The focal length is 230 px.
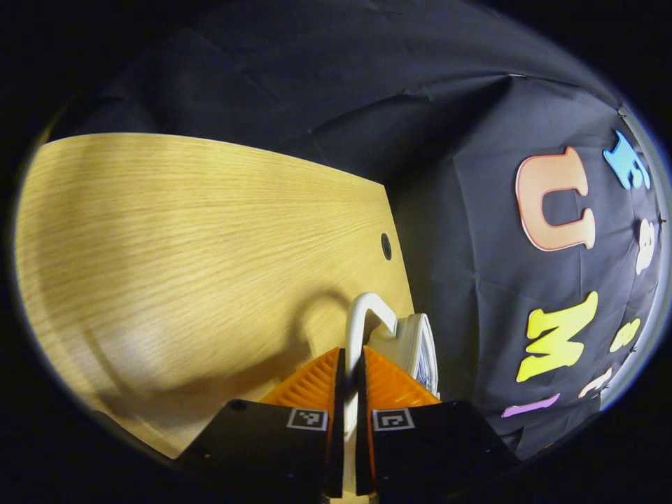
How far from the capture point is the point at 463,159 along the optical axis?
1.363 feet

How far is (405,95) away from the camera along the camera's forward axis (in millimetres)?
371

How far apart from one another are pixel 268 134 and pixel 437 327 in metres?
0.713

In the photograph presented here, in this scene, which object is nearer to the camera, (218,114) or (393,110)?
(218,114)

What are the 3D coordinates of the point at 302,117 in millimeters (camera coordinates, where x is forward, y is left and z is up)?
(417, 85, 345)

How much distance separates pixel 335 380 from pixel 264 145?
0.564m

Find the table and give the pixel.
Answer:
(190, 238)

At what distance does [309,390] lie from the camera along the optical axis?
8.8 cm

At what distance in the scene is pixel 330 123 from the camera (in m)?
0.446

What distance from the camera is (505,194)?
39.5cm

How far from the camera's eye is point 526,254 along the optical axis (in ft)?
1.303

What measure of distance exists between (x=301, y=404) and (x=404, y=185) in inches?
20.71

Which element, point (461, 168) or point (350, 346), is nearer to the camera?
point (350, 346)

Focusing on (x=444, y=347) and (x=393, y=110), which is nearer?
(x=393, y=110)

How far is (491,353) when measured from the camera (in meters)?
0.463

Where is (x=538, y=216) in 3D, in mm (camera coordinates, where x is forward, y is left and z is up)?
(364, -487, 102)

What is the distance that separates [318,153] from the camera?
52.8 cm

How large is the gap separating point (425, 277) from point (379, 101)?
0.500 m
